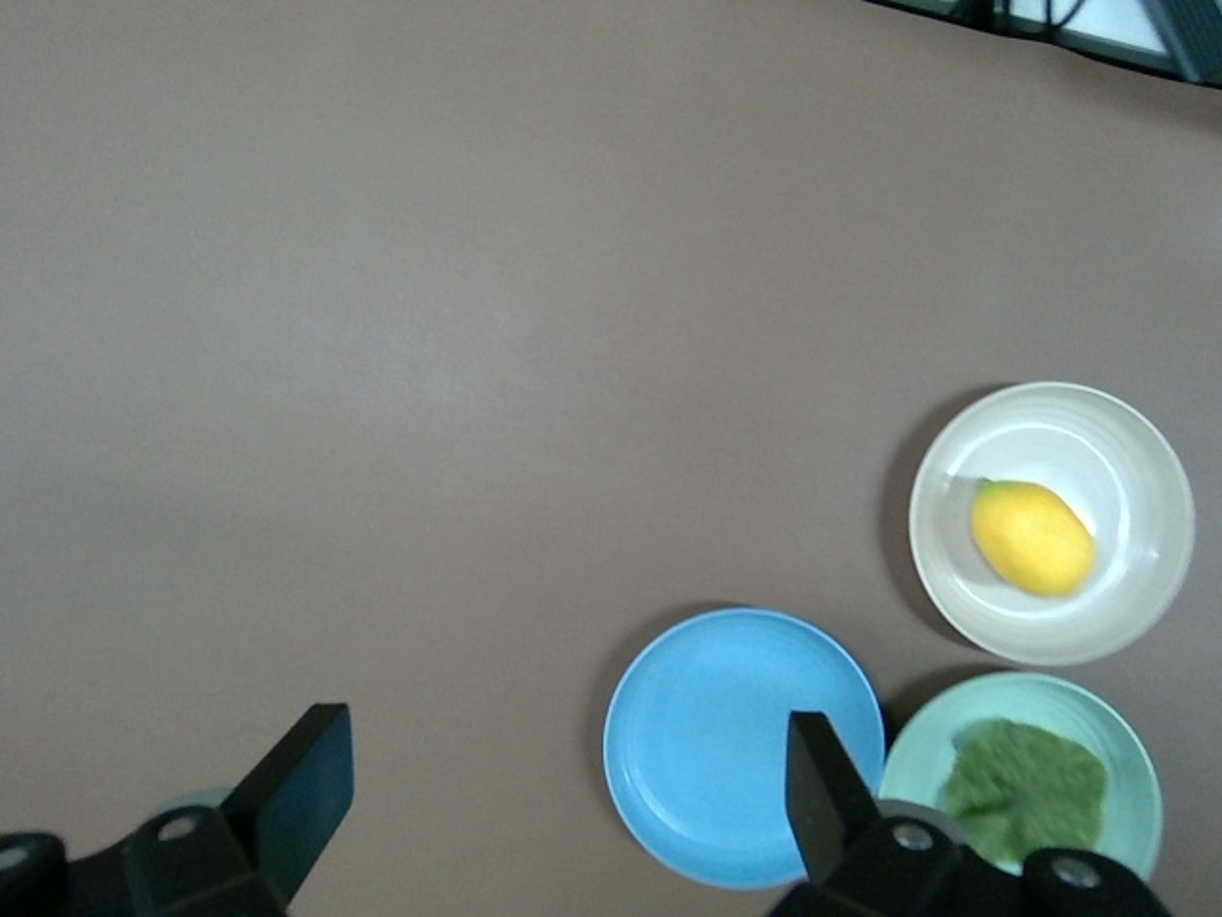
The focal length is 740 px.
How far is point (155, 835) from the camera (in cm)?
10.2
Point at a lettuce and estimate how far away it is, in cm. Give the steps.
Position in the image: (1026, 786)
Opposite edges: (951, 774), (1102, 822)
Span in pixels = √((1102 − 951)² + (822 − 774)²) = 158 px
Real span ≈ 11.1 cm
Depth = focal length × real span ÷ span in pixels = 740 × 11.1 ÷ 158 = 52.0 cm
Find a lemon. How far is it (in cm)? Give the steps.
Position in the image: (1033, 537)
Opposite edges: (979, 485), (1080, 587)
Span in pixels = √((1080 − 979)² + (587 − 485)²) = 144 px
Real span ≈ 9.4 cm
Depth = focal length × real span ÷ span in pixels = 740 × 9.4 ÷ 144 = 48.3 cm
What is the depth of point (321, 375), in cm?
54.8
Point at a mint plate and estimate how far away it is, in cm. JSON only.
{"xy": [1142, 774], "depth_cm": 52.1}
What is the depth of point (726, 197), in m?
0.544
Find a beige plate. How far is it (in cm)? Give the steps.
Position in the image: (1131, 455)
Opposite edges: (1051, 383), (1051, 665)
Span in pixels = 665 − 383 = 282 px
Real span ≈ 20.2 cm
Depth = focal length × real span ÷ span in pixels = 740 × 20.2 ÷ 282 = 53.0 cm
